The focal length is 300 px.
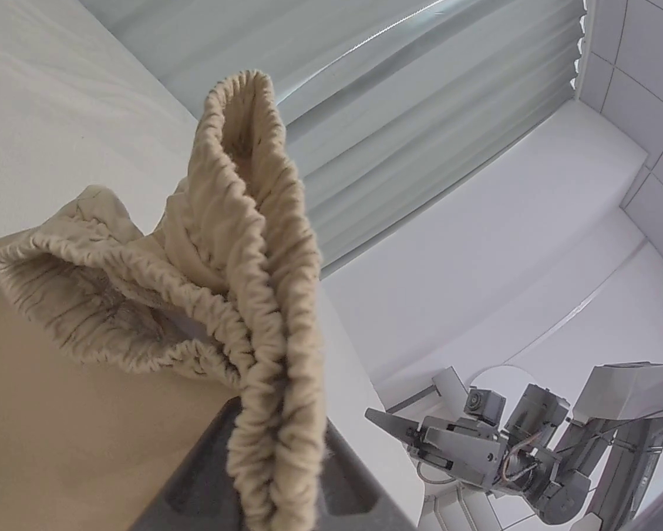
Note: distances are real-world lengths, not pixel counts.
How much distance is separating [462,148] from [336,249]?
108.4 cm

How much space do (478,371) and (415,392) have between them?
1.736 feet

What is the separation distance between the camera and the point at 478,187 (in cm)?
215.8

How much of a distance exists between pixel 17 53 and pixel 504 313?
281.1 centimetres

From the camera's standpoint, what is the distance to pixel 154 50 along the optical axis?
29.47 inches

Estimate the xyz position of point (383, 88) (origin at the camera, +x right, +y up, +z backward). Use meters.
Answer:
(0.263, 0.794, -1.274)

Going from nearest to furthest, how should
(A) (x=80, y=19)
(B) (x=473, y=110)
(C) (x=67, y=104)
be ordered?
(C) (x=67, y=104), (A) (x=80, y=19), (B) (x=473, y=110)

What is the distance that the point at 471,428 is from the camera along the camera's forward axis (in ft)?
0.90

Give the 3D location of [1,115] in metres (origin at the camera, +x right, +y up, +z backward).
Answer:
(-0.323, 0.149, -0.168)

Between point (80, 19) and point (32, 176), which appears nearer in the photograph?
point (32, 176)

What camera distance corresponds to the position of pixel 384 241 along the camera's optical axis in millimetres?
2253

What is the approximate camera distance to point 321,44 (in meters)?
1.01

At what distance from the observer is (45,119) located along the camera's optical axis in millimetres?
232

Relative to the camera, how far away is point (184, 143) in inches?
27.28

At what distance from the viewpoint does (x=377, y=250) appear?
2250mm

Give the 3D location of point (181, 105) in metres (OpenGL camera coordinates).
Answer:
(-0.509, 0.564, -0.891)

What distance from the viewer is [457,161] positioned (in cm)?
196.9

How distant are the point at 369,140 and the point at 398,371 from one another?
160.6 centimetres

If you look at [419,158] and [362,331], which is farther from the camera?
[362,331]

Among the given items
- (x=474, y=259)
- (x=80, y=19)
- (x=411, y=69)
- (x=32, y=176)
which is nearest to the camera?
(x=32, y=176)

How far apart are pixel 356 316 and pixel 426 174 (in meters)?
1.06

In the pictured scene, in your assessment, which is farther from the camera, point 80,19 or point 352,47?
point 352,47

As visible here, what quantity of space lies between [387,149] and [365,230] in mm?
640
